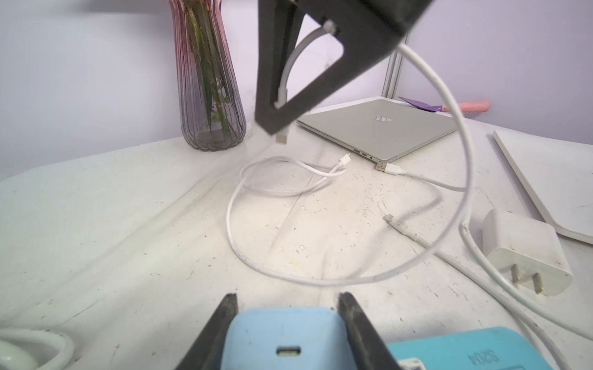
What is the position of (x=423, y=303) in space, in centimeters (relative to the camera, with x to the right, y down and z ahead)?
(8.5, 7.5, 15.0)

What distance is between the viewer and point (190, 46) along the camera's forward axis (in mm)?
295

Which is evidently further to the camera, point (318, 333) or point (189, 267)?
point (189, 267)

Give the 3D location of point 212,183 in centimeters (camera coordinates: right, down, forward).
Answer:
(-9.4, -0.1, 24.4)

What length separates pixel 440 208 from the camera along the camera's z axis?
23.0 centimetres

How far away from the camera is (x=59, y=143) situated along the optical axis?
0.320 metres

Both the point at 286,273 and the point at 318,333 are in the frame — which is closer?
the point at 318,333

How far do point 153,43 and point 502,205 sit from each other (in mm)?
514

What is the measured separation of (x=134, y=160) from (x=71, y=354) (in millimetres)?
211

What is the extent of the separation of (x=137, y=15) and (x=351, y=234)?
412 millimetres

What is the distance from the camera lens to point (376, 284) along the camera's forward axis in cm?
15.9

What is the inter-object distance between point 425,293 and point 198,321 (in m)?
0.152

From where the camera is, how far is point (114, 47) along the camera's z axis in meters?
0.316

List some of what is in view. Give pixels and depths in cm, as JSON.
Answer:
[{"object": "light-blue adapter", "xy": [287, 342], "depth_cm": 7.6}]

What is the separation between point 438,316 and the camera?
0.144 metres

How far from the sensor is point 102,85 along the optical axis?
12.79 inches

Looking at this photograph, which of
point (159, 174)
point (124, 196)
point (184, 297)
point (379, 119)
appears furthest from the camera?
point (379, 119)

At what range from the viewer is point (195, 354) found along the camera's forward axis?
6.3 cm
